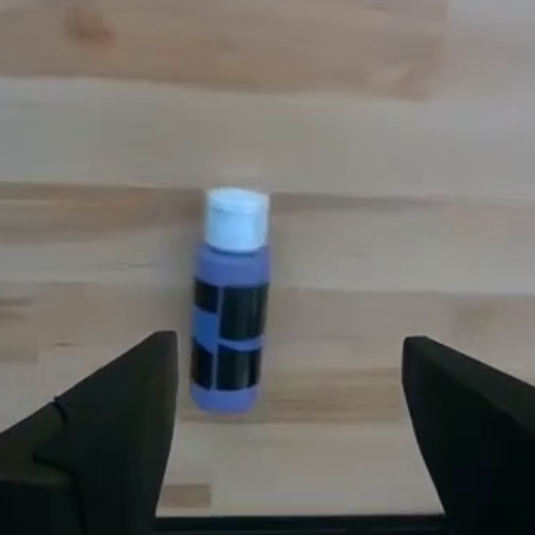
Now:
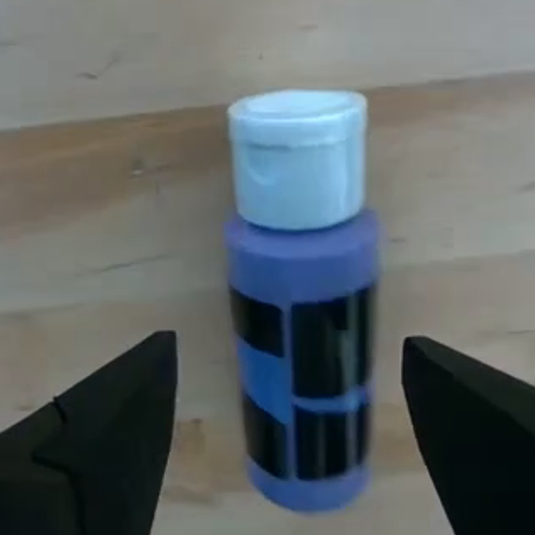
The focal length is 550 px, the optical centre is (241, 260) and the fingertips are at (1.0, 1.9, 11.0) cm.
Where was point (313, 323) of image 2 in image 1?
[233, 298]
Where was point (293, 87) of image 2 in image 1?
[236, 186]
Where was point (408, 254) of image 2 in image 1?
[291, 282]
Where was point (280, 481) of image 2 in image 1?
[205, 391]
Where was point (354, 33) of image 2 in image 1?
[270, 165]
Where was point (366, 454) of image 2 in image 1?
[257, 380]
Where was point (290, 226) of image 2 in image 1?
[227, 248]
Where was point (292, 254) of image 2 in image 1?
[226, 262]
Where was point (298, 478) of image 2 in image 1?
[216, 389]
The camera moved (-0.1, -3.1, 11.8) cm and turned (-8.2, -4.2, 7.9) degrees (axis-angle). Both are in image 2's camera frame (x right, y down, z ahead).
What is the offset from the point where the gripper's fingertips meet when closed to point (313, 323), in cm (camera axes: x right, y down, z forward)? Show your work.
Same point in image 1: (233, 298)
Lens distortion: small
With the camera's turn undone = (233, 298) rotated by (8.2, 4.2, -7.9) degrees = (273, 217)
Disparity in y = 217 − 323 = -106 px
Pixels from centre = 217 − 260 = -43 px
Depth = (focal length × move down − pixels from centre × move ahead) ÷ disparity = (550 × (-3.1) − (-43) × 11.8) ÷ (-106) = (-1705 − (-507.4)) ÷ (-106) = -1197.6 ÷ (-106) = 11.3 cm
Right of the camera = (x − centre x) × depth ÷ focal length = (313 − 241) × 11.3 ÷ 550 = 1.5 cm
Down from the camera = (y − centre y) × depth ÷ focal length = (323 − 260) × 11.3 ÷ 550 = 1.3 cm
From the fingertips = (right, down, depth) − fingertips = (1.5, 1.3, 11.3) − (1.0, 1.9, 11.0) = (0.5, -0.6, 0.3) cm
Would closing now pinch that exact spot? yes
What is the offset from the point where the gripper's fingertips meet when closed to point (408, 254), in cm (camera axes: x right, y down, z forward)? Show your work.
Same point in image 1: (291, 282)
Lens distortion: small
With the camera's turn undone = (291, 282) rotated by (8.2, 4.2, -7.9) degrees = (329, 193)
Disparity in x = 329 − 408 = -79 px
Pixels from centre = 329 − 241 = 88 px
Depth = (focal length × move right − pixels from centre × move ahead) ÷ disparity = (550 × (-0.1) − 88 × 11.8) ÷ (-79) = (-55 − 1038.4) ÷ (-79) = -1093.4 ÷ (-79) = 13.8 cm
Right of the camera = (x − centre x) × depth ÷ focal length = (408 − 241) × 13.8 ÷ 550 = 4.2 cm
Down from the camera = (y − centre y) × depth ÷ focal length = (254 − 260) × 13.8 ÷ 550 = -0.2 cm
From the fingertips = (right, down, depth) − fingertips = (4.2, -0.2, 13.8) − (1.0, 1.9, 11.0) = (3.2, -2.1, 2.8) cm
Would closing now pinch that exact spot? no
